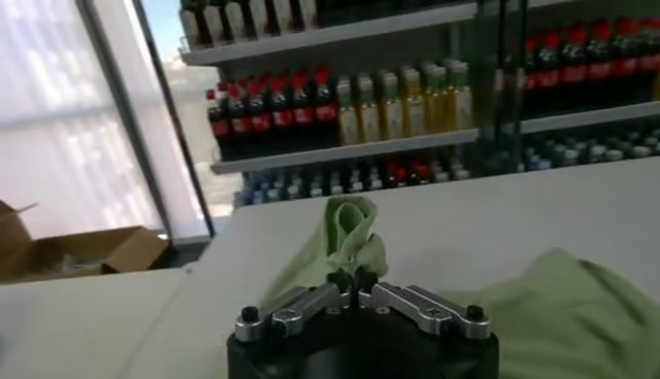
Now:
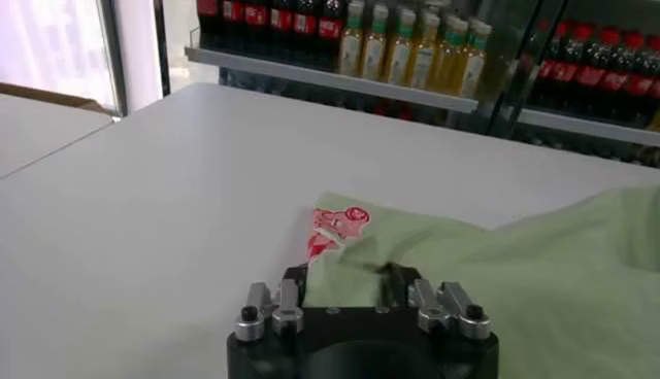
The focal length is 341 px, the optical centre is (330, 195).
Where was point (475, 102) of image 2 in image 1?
[476, 130]
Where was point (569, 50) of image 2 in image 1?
[545, 58]
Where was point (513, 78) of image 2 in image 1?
[502, 99]
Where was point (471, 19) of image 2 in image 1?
[447, 60]
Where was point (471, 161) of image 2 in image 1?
[485, 208]
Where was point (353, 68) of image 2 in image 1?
[356, 137]
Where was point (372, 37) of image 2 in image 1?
[365, 106]
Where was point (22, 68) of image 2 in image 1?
[79, 218]
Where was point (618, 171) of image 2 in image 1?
[625, 171]
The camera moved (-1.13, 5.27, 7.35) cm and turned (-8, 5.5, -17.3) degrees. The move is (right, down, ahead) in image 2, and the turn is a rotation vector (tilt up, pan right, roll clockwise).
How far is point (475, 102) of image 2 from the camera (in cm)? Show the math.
In image 1: (476, 130)
Lens distortion: small
Without the rotation = (476, 130) rotated by (8, -5.5, 17.3) degrees = (462, 125)
Disparity in y = 125 - 102 = 23 px
Pixels from centre = 125 - 195 = -70 px
Depth = (focal length × move down - pixels from centre × move ahead) / disparity = (341 × 5.27 - (-70) × 7.35) / 23 = (1797.07 - (-514.5)) / 23 = 2311.57 / 23 = 100.5 cm
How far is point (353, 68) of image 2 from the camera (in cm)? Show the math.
In image 1: (356, 137)
Lens distortion: small
Without the rotation = (356, 137) rotated by (8, -5.5, 17.3) degrees = (348, 93)
Disparity in y = 93 - 68 = 25 px
Pixels from centre = 93 - 195 = -102 px
Depth = (focal length × move down - pixels from centre × move ahead) / disparity = (341 × 5.27 - (-102) × 7.35) / 25 = (1797.07 - (-749.7)) / 25 = 2546.77 / 25 = 101.9 cm
